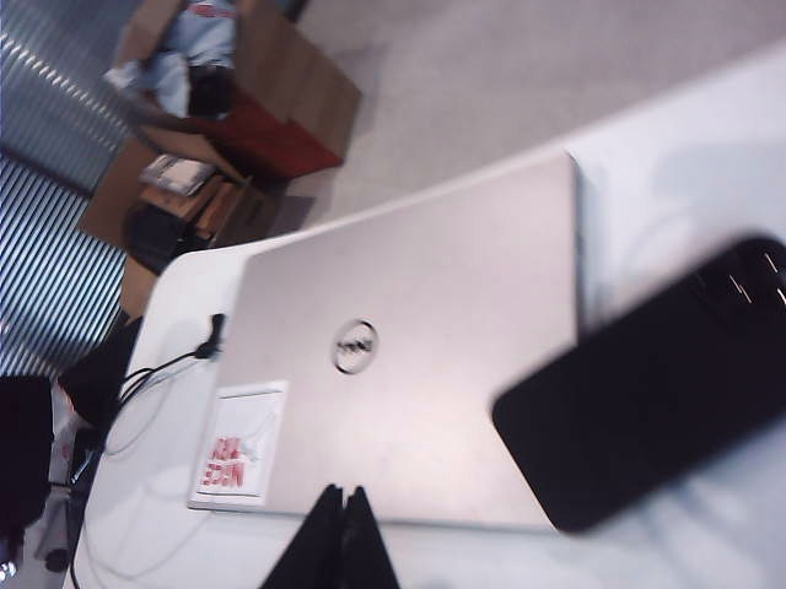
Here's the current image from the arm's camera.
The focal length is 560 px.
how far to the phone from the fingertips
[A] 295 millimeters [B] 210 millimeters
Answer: [B]
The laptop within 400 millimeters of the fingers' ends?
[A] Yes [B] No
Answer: [A]
